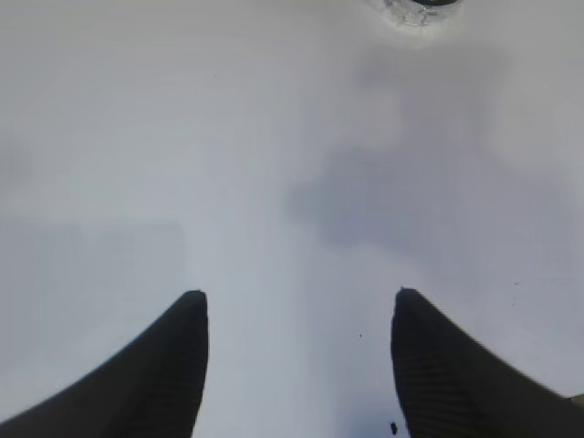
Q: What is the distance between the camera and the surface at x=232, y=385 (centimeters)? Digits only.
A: 27
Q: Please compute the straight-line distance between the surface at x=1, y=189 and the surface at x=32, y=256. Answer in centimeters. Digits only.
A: 5
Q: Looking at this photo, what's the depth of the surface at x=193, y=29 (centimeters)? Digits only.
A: 31
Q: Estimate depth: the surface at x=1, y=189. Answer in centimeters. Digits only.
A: 29
